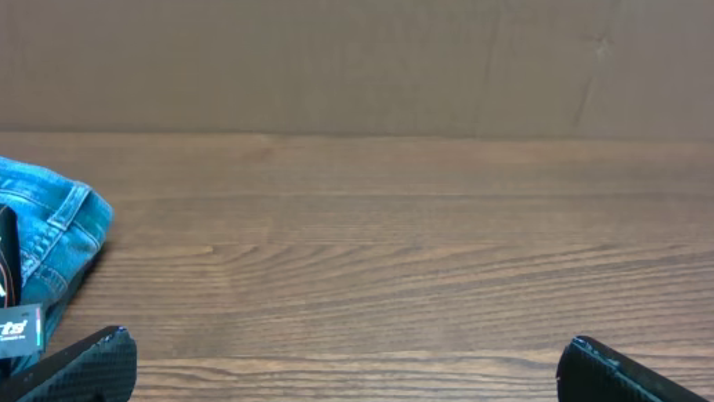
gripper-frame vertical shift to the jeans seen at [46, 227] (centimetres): 8.4 down
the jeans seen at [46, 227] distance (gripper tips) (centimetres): 30.0
